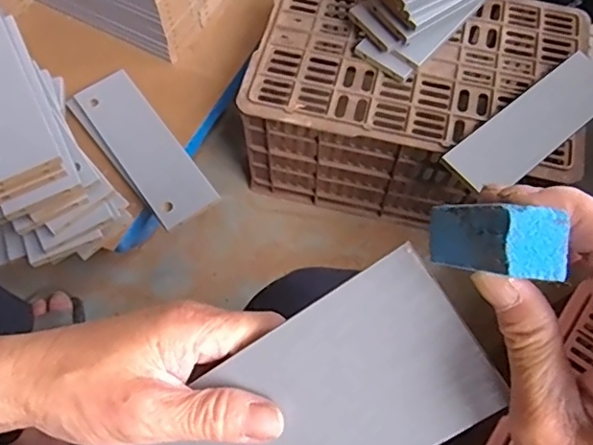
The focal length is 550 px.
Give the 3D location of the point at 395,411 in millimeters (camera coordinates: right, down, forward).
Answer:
(46, 87, 255)

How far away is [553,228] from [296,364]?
13.6cm

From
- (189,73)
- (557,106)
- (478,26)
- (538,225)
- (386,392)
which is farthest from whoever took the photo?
(189,73)

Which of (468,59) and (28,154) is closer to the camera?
(28,154)

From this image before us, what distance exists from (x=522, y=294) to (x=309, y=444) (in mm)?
126

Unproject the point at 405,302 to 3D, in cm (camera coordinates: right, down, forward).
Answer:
(4.9, 3.6, 25.0)

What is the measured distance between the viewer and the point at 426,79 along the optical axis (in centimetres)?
73.6

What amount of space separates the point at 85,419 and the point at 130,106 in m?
0.626

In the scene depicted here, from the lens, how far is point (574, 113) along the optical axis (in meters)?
0.691

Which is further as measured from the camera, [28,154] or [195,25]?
[195,25]

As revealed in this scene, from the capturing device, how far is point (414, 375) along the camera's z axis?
0.828 feet

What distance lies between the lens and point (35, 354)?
26.4 cm

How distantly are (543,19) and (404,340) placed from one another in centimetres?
68.6

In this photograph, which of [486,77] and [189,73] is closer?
[486,77]

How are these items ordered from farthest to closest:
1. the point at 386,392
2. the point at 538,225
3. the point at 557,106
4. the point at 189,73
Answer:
1. the point at 189,73
2. the point at 557,106
3. the point at 386,392
4. the point at 538,225

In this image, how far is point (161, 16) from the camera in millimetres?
788

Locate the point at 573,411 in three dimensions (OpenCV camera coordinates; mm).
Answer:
(101, 69, 200)

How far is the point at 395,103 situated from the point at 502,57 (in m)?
0.165

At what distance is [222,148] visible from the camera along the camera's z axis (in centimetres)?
99.8

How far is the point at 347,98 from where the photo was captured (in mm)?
728

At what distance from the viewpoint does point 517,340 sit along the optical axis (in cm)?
21.1

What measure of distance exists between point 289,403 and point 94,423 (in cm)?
8.8

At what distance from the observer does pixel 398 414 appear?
10.02 inches
